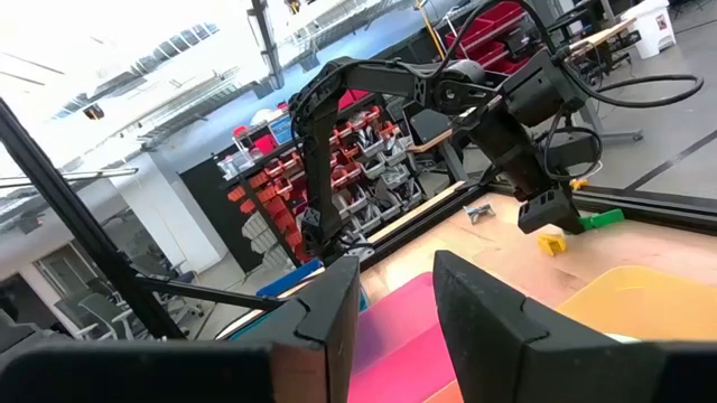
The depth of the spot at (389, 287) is 0.64 m.
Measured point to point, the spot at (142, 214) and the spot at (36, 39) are 2.27 m apart.
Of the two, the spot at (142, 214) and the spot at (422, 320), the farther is the spot at (142, 214).
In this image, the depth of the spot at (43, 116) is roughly 3.61 m.
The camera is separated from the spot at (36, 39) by 2.95 m.
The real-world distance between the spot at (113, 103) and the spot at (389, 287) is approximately 4.54 m.
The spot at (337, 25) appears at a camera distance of 4.56 m.
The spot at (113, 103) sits 3.99 m from the camera.
